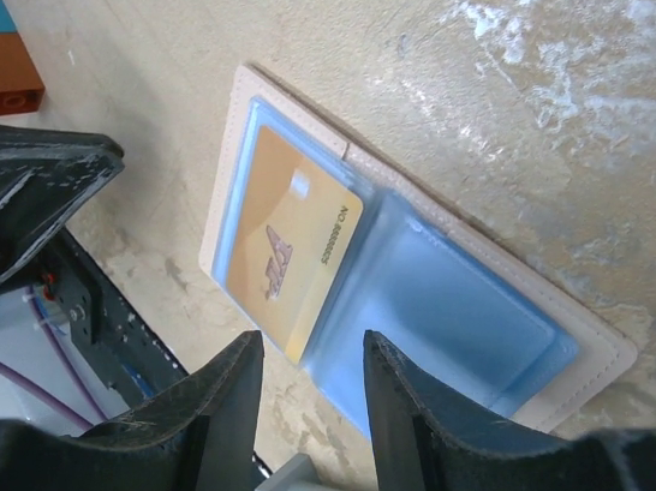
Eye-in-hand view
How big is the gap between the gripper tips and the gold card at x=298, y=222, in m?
My estimate: 0.047 m.
